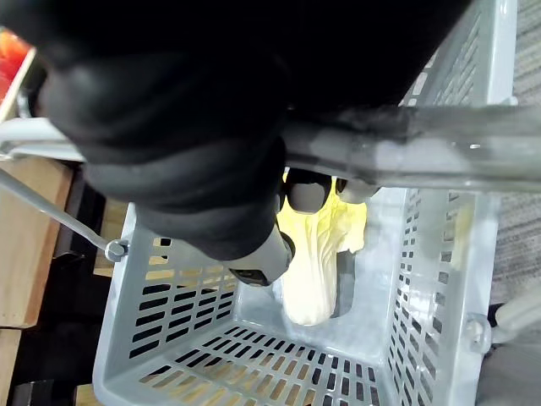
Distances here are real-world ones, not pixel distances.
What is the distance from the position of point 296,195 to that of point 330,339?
0.281m

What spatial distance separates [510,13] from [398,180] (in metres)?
0.163

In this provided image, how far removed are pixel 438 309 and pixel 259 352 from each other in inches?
7.75

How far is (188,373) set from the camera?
24.0 centimetres

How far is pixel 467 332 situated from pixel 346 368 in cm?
19.3

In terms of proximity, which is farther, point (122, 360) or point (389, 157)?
point (122, 360)

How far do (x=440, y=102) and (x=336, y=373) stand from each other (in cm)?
28.4

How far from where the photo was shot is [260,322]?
13.97 inches

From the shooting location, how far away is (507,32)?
13.5 centimetres

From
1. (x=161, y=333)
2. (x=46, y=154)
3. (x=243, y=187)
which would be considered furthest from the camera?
(x=161, y=333)

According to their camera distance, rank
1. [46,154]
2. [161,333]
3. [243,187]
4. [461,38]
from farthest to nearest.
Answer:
[161,333] > [461,38] > [46,154] > [243,187]

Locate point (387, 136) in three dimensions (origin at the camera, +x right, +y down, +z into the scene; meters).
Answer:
(0.029, -0.018, 0.060)

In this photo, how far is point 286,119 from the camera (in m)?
0.065

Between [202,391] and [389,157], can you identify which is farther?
[202,391]

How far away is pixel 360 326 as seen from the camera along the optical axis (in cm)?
31.3

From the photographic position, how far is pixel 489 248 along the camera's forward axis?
0.433 ft

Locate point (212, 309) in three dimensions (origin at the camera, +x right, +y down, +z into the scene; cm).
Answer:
(-6.5, 12.0, 31.8)

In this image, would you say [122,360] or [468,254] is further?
[122,360]

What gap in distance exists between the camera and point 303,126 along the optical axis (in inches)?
2.53

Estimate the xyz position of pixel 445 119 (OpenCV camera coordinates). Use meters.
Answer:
(0.041, -0.021, 0.057)

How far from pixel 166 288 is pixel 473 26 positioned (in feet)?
1.105

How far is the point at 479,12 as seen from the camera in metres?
0.160

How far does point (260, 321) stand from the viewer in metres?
0.355
